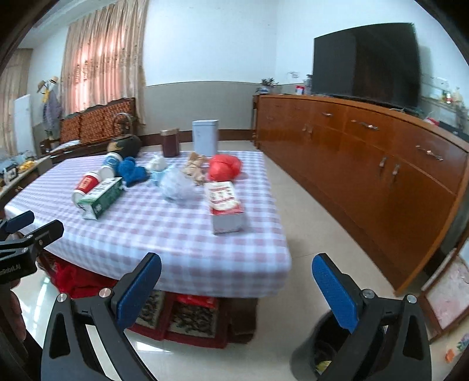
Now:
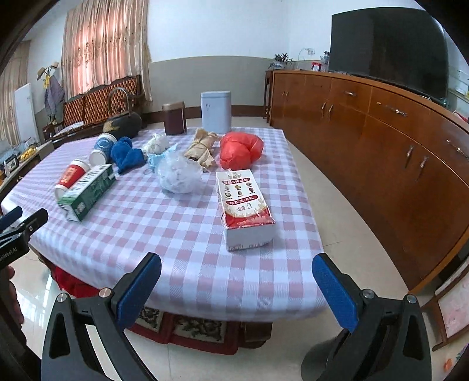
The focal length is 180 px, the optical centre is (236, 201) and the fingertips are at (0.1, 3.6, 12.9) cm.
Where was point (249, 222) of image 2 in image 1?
[227, 212]
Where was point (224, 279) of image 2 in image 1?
[210, 250]
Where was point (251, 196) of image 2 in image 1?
[229, 198]
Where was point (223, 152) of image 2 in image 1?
[210, 170]
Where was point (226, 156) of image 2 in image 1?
[213, 173]
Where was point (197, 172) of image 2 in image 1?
[191, 184]
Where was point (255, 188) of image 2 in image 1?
[233, 193]
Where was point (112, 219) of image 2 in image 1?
[125, 217]
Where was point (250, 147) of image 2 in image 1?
[231, 166]
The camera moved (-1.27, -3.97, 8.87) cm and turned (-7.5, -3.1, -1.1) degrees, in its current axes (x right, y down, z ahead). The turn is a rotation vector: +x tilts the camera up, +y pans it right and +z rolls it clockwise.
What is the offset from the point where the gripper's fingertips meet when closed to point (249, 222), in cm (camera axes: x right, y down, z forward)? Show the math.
Match in image 1: (227, 212)
Lens distortion: small
Without the rotation = (227, 212) rotated by (7.5, 3.1, 1.1) degrees = (237, 188)
Parallax in y = 188 - 222 = -34 px
Pixels from centre = 188 - 201 = -13 px
Depth = (focal length * move down - pixels from centre * move ahead) / parallax = (180 * (-3.97) - (-13) * 8.87) / (-34) = (-714.6 - (-115.31)) / (-34) = -599.29 / (-34) = 17.6 cm
Right of the camera = (x - centre x) * depth / focal length = (249 - 236) * 17.6 / 180 = 1.3 cm
Down from the camera = (y - centre y) * depth / focal length = (222 - 201) * 17.6 / 180 = 2.1 cm
From the fingertips = (right, down, depth) - fingertips = (1.3, 2.1, 17.6) - (0.1, 3.6, 12.9) = (1.2, -1.5, 4.7) cm
If I closed now, would that point be between the fingertips? no
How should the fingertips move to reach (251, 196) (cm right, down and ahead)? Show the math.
Match in image 1: (229, 198)
Lens distortion: small
Without the rotation = (229, 198) rotated by (7.5, 3.1, 1.1) degrees = (239, 174)
Parallax in y = 174 - 196 = -22 px
Pixels from centre = 174 - 201 = -27 px
Depth = (focal length * move down - pixels from centre * move ahead) / parallax = (180 * (-3.97) - (-27) * 8.87) / (-22) = (-714.6 - (-239.49)) / (-22) = -475.11 / (-22) = 21.6 cm
Right of the camera = (x - centre x) * depth / focal length = (251 - 236) * 21.6 / 180 = 1.8 cm
Down from the camera = (y - centre y) * depth / focal length = (196 - 201) * 21.6 / 180 = -0.6 cm
From the fingertips = (right, down, depth) - fingertips = (1.8, -0.6, 21.6) - (0.1, 3.6, 12.9) = (1.7, -4.2, 8.7) cm
If I closed now, would that point be between the fingertips? no
